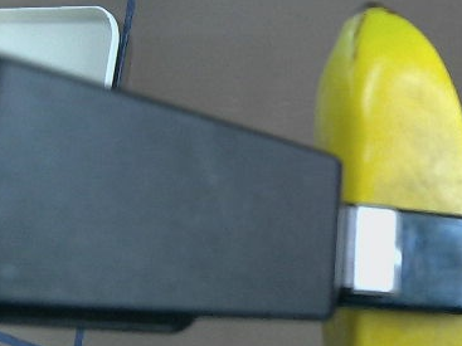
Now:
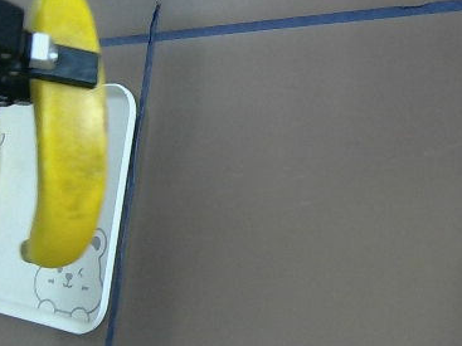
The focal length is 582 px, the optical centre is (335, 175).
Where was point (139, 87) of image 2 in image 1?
[122, 11]
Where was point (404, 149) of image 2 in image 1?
hidden
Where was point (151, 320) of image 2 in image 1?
hidden
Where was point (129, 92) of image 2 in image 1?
[111, 16]
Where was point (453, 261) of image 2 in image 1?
out of view
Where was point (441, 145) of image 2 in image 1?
[460, 81]
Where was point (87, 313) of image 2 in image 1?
hidden
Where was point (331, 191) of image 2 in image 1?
hidden
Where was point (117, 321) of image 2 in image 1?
hidden
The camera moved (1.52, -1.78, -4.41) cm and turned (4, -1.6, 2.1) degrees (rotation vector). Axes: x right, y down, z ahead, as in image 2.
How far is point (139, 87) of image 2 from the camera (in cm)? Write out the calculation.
Same point in image 1: (122, 11)
Lens distortion: small
With the camera's turn undone = (122, 11) rotated by (-4, 1.6, -2.1) degrees = (139, 63)
Disparity in y = 63 - 87 = -24 px
Pixels from centre = 63 - 175 = -112 px
Depth = (focal length · move down - pixels from centre · move ahead) / disparity = (582 · (-1.78) - (-112) · (-4.41)) / (-24) = (-1035.96 - 493.92) / (-24) = -1529.88 / (-24) = 63.7 cm
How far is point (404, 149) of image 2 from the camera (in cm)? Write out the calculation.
Same point in image 1: hidden, so can't triangulate
Depth by eye ≈ 47.5 cm
